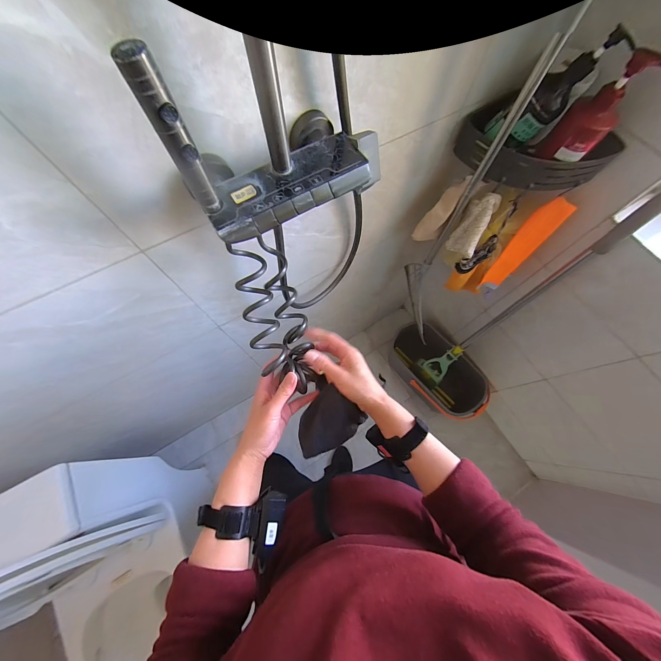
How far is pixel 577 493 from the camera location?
3.511 feet

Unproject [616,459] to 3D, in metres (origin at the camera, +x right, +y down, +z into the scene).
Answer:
(0.839, 0.377, 0.817)

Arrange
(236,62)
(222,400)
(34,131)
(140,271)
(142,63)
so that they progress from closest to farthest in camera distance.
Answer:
1. (142,63)
2. (34,131)
3. (236,62)
4. (140,271)
5. (222,400)

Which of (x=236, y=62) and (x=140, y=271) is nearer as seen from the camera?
(x=236, y=62)

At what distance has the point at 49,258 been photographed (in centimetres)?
33.8

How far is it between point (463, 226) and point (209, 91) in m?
0.558

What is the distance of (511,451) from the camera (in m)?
1.232

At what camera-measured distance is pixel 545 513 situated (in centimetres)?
118.2

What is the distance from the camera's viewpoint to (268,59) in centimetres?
24.0

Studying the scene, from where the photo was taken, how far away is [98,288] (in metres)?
0.410

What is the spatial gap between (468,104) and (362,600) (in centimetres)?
70.9

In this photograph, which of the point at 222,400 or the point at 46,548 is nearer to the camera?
the point at 46,548

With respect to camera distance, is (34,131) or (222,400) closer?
(34,131)

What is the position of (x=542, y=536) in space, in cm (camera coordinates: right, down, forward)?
(22.1, 21.5, 29.1)

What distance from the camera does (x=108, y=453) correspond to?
977 mm

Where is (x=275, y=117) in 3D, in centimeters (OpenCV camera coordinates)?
(-5.6, -21.5, 28.2)

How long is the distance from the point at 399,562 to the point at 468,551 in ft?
0.466

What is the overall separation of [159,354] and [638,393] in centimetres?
116.1

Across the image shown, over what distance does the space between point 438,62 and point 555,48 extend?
144 millimetres

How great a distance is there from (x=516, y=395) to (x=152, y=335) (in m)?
1.209

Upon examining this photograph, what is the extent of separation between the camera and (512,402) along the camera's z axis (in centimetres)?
110.4

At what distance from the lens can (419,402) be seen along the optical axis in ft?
4.182

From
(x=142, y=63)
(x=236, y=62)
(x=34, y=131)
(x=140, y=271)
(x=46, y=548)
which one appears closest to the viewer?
(x=142, y=63)
